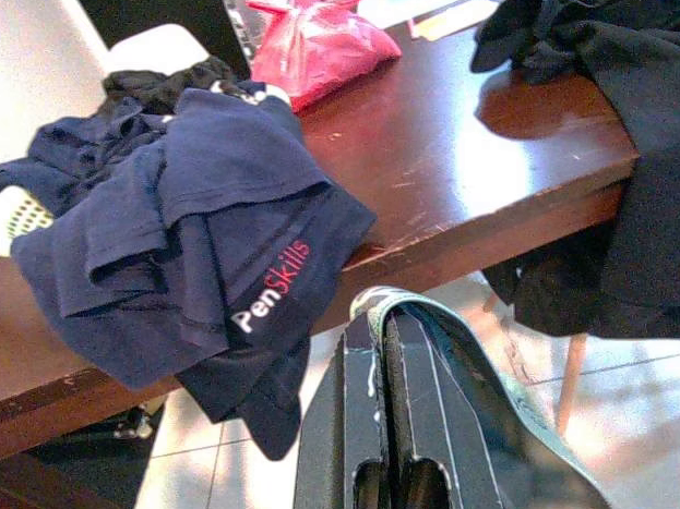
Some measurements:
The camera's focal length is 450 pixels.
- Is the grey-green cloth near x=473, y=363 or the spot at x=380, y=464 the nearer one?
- the spot at x=380, y=464
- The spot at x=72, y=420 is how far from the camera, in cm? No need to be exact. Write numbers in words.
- thirty-nine centimetres
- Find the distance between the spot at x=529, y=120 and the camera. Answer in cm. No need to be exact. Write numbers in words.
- forty-four centimetres
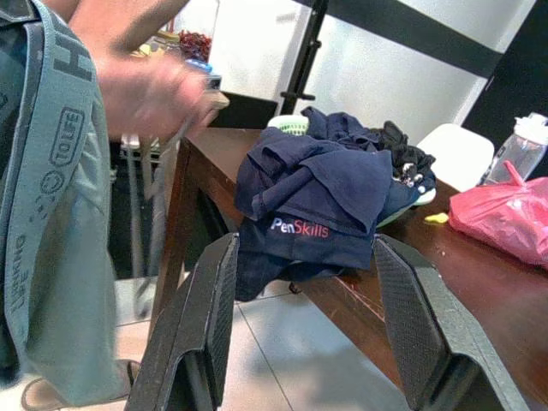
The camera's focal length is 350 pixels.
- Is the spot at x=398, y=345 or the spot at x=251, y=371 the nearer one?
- the spot at x=398, y=345
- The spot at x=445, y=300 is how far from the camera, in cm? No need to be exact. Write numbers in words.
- eight centimetres
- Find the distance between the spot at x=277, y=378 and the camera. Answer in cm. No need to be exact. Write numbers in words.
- one hundred four centimetres
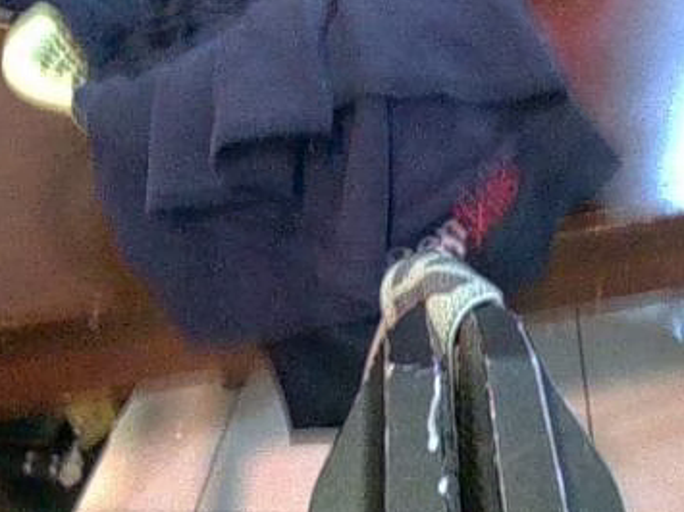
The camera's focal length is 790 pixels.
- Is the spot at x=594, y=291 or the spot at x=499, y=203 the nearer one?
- the spot at x=499, y=203
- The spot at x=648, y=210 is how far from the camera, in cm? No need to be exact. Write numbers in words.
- thirty-nine centimetres
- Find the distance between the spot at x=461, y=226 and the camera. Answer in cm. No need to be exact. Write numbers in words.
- thirty-five centimetres
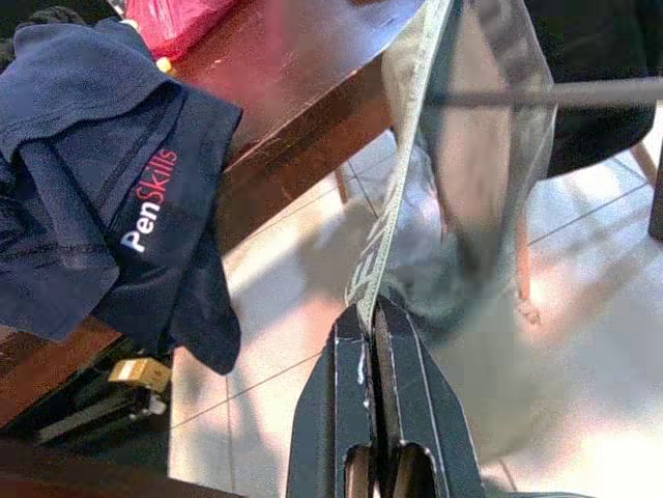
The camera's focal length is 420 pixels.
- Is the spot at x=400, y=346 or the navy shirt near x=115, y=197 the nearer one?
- the spot at x=400, y=346
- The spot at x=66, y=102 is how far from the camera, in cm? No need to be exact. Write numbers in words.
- twenty-eight centimetres
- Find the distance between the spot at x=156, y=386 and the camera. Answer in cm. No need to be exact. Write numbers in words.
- one hundred fifteen centimetres
